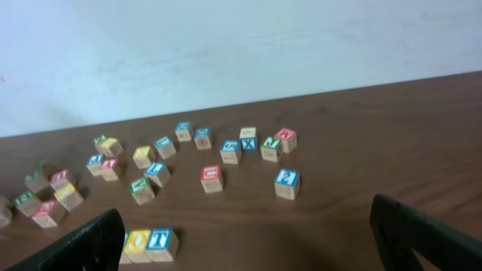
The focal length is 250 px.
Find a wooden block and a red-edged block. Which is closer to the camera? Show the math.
Wooden block: pixel (163, 244), depth ≈ 31.1 cm
Red-edged block: pixel (212, 176), depth ≈ 39.4 cm
Compare the depths: 31.1 < 39.4
Closer: wooden block
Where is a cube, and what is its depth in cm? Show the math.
Location: (231, 153)
Edges: (231, 140), (231, 163)
Span in pixels = 163 - 140 = 23 px
True span ≈ 4.3 cm
Depth = focal length · true span / span in pixels = 250 · 4.3 / 23 = 46.7 cm
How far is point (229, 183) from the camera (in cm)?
41.6
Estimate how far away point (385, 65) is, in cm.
55.2
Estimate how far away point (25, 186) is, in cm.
52.0
